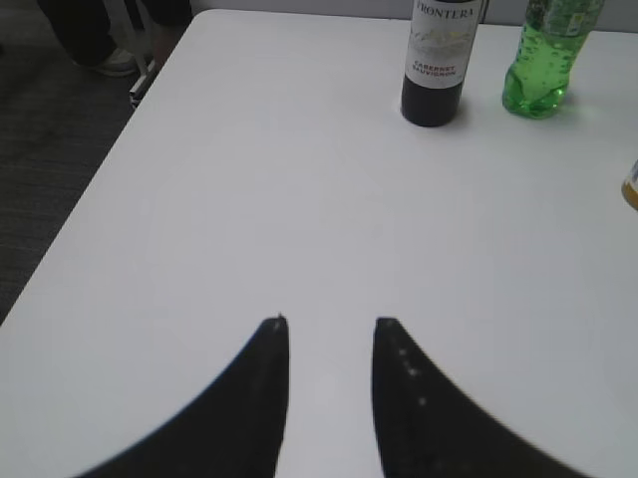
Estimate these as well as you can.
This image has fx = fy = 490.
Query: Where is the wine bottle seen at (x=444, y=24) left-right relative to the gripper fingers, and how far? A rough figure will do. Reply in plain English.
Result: Close to 11cm to the right.
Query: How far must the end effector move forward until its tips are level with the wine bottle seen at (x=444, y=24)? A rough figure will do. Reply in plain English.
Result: 38cm more.
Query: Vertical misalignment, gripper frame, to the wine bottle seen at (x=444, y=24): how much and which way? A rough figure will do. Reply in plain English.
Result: 9cm up in the wrist view.
